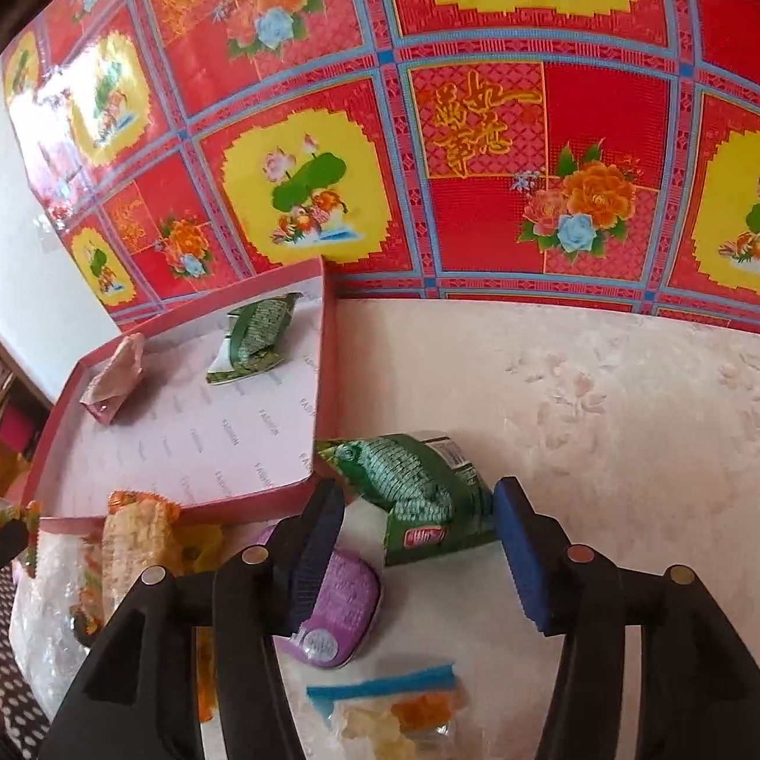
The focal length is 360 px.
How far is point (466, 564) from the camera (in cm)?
12.6
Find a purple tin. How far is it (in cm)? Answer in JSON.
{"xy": [330, 637], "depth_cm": 10.0}
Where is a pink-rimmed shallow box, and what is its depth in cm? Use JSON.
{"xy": [230, 452], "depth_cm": 17.5}
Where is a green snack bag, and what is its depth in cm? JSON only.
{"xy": [259, 325], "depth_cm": 19.9}
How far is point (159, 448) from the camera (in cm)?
18.5
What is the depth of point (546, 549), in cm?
7.9
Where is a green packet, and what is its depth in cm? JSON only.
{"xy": [421, 479], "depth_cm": 11.0}
